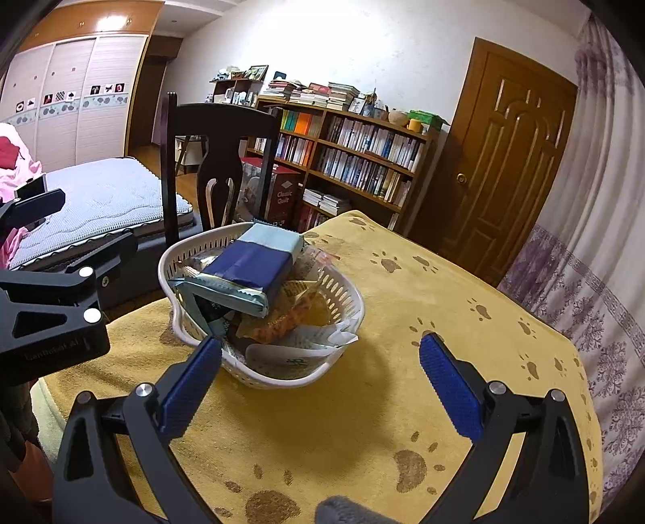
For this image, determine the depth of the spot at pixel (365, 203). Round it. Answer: 185 centimeters
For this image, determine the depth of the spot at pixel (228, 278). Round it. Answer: 16 centimeters
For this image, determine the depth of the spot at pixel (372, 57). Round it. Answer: 145 centimeters
